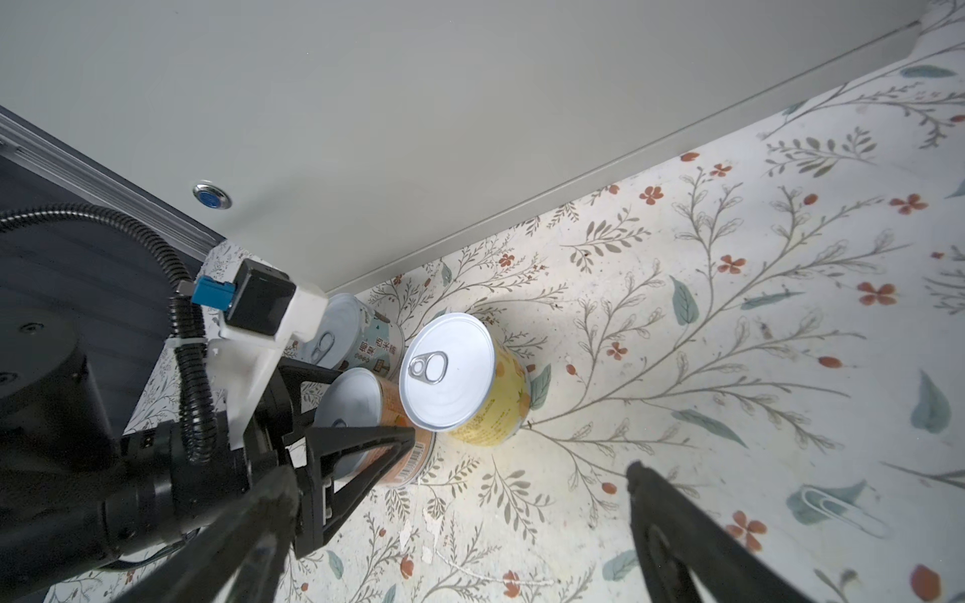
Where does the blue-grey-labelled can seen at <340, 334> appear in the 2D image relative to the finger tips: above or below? Above
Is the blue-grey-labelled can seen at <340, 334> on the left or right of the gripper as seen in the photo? Left
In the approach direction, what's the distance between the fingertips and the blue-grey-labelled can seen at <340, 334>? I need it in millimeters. About 195 millimeters
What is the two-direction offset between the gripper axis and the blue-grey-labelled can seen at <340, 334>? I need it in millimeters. 108 millimeters left; 81 millimeters down
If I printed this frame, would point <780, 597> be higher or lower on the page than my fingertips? Lower
